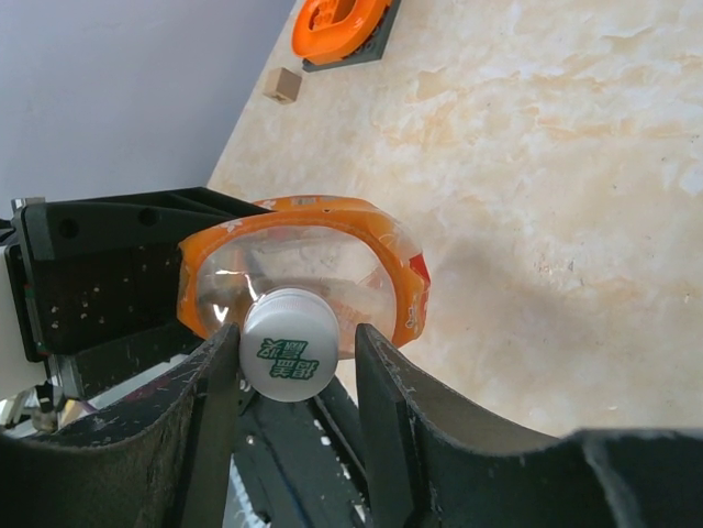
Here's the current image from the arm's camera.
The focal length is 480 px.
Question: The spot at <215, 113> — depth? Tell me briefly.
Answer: 0.704 metres from the camera.

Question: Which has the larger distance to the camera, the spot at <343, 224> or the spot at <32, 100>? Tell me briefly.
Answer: My answer is the spot at <32, 100>.

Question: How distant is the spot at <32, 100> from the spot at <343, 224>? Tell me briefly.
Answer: They're about 0.592 metres apart.

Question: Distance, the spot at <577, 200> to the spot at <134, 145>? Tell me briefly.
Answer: About 0.598 metres apart.

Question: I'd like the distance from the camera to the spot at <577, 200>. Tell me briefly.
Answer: 0.294 metres or so.

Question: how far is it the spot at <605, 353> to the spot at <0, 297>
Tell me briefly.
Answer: 0.287 metres or so.

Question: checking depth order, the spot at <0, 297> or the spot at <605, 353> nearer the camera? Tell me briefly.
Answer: I'd say the spot at <0, 297>.

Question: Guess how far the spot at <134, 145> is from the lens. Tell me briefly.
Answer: That's 0.665 metres.

